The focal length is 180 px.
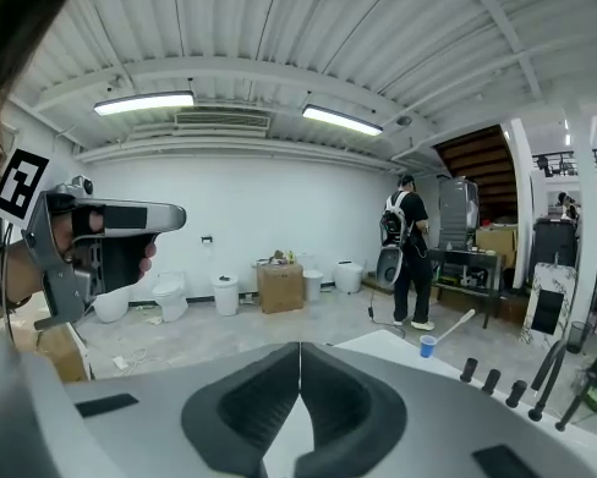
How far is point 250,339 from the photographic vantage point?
68.50 inches

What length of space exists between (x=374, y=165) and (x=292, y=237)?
2.282 metres

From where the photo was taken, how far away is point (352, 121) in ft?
6.877

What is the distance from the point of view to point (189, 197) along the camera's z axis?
2691 mm

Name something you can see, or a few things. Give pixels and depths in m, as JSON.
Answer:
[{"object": "person", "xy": [409, 250], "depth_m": 1.711}]

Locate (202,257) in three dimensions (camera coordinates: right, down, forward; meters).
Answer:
(-1.548, 0.279, 2.784)

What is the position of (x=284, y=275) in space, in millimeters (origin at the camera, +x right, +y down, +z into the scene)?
(-190, 490, 2425)

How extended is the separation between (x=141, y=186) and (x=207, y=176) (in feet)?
3.620

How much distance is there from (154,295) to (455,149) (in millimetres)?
5187

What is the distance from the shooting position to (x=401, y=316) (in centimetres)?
184.3

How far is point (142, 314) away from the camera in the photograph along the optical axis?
211.0cm

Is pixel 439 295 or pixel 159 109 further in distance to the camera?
pixel 439 295

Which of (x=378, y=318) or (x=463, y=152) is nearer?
(x=378, y=318)

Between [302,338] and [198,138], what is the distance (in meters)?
2.902

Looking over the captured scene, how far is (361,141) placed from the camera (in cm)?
321.8

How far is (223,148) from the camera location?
2.763 m

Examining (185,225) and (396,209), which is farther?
(185,225)

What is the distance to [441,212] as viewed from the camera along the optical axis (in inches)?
103.71
